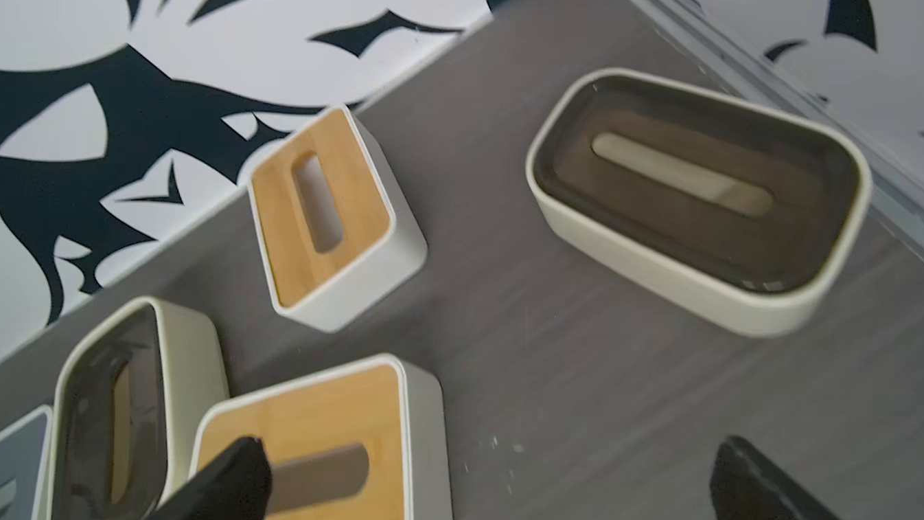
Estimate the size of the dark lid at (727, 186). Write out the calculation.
Actual span ≈ 18.6 cm
Edge pixels: (560, 114), (839, 235)
Apparent span = √((839 - 560)² + (235 - 114)²) = 304 px
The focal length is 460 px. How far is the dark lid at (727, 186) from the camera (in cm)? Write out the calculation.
Distance = focal length × actual span / apparent span = 460 × 18.6 / 304 = 28.1 cm
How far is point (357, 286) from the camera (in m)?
0.39
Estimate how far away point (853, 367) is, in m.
0.27
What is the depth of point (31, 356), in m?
0.58
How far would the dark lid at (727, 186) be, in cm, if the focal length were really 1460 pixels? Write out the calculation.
Distance = focal length × actual span / apparent span = 1460 × 18.6 / 304 = 89.3 cm
